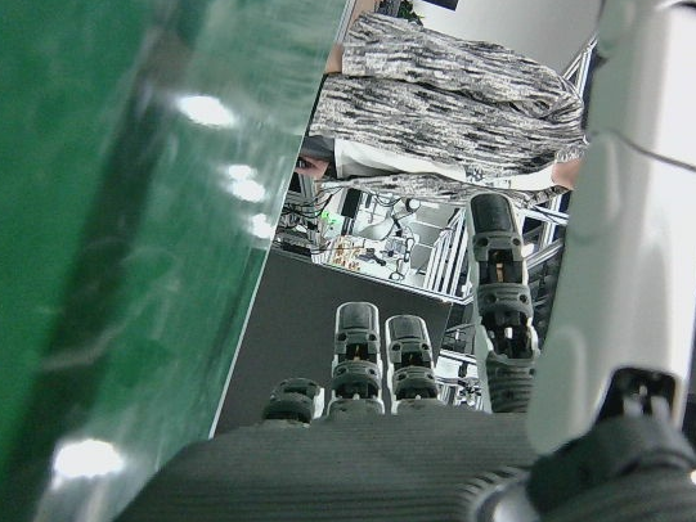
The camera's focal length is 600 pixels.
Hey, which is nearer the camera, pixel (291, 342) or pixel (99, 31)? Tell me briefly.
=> Pixel (99, 31), by the look of it.
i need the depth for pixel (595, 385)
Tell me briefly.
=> Approximately 6.8cm.
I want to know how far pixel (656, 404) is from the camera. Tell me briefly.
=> Around 6.7cm.
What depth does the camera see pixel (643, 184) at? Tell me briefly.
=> Pixel (643, 184) sits about 6.9cm away.
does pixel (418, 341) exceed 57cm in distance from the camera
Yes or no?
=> no
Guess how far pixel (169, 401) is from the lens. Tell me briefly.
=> Pixel (169, 401) sits about 16.1cm away.
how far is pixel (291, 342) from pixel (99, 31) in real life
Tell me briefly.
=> Just about 52.8cm.
